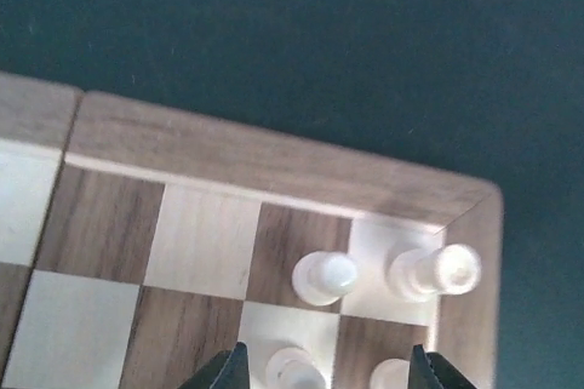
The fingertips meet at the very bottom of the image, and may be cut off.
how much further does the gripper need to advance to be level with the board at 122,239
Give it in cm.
Looks like 4.6 centimetres.
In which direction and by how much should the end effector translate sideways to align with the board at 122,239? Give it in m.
Probably 0.060 metres to the left.
